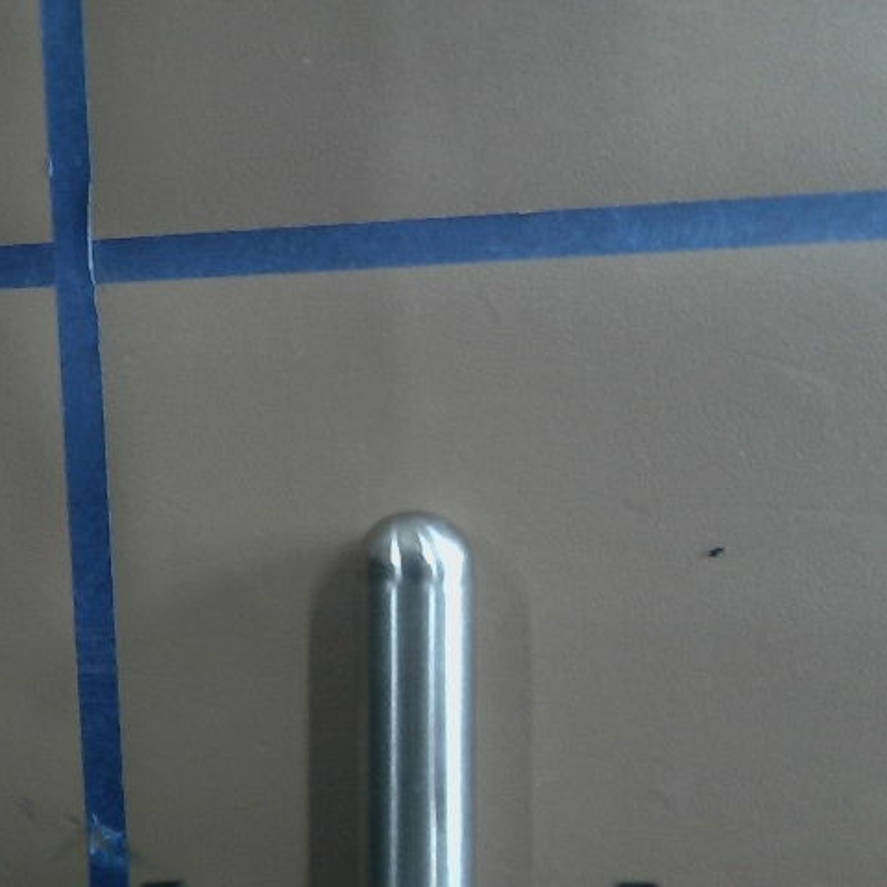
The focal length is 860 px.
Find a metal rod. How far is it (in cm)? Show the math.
Position in the image: (418, 558)
Endpoints: (369, 699), (471, 699)
Size in pixels = 471 − 369 = 102 px
Actual size ≈ 2.2 cm
Distance = focal length × actual size / size in pixels = 860 × 2.2 / 102 = 18.5 cm
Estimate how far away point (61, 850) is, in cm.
20.2
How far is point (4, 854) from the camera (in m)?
0.205
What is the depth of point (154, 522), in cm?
19.4
